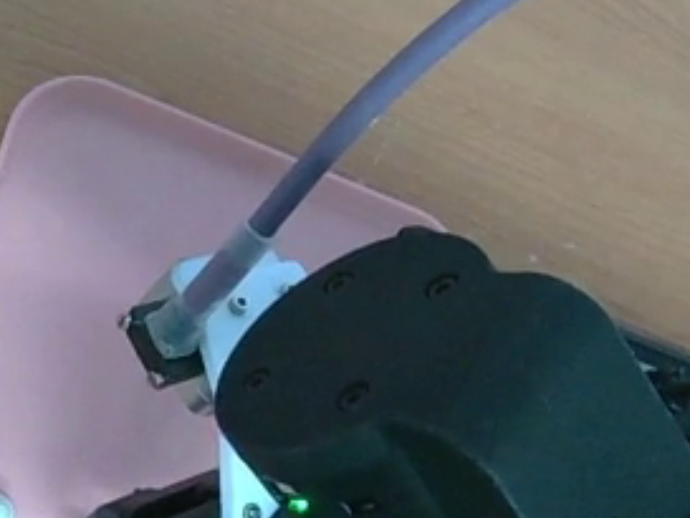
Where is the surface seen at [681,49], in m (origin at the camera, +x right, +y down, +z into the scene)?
(0.185, -0.115, 0.599)

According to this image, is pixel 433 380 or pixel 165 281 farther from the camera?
pixel 165 281

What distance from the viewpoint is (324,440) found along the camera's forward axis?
0.157 metres

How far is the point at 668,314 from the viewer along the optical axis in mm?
542

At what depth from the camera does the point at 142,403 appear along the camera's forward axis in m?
0.394

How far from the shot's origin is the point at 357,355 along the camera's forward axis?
170 mm

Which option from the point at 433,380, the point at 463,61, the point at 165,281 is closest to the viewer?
the point at 433,380

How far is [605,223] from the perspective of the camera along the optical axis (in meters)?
0.538

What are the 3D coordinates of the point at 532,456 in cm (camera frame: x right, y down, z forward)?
(2.7, 2.9, 14.6)

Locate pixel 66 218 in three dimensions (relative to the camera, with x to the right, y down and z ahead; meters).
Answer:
(-0.114, -0.017, 0.399)

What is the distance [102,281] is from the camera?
399 millimetres

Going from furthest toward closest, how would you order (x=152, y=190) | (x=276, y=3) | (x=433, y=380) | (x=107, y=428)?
(x=276, y=3) > (x=152, y=190) > (x=107, y=428) > (x=433, y=380)

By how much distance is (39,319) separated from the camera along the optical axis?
15.06 inches

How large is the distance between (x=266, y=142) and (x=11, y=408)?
0.169m

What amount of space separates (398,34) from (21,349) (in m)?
0.248

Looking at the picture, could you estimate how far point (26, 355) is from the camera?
1.235ft

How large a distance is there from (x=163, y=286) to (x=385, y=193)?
8.79 inches

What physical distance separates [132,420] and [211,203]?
102mm

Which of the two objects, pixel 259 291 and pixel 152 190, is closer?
pixel 259 291

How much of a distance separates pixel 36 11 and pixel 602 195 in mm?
299

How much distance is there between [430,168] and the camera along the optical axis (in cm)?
49.6

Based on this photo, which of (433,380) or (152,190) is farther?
(152,190)

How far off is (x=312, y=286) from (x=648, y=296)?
14.91 inches
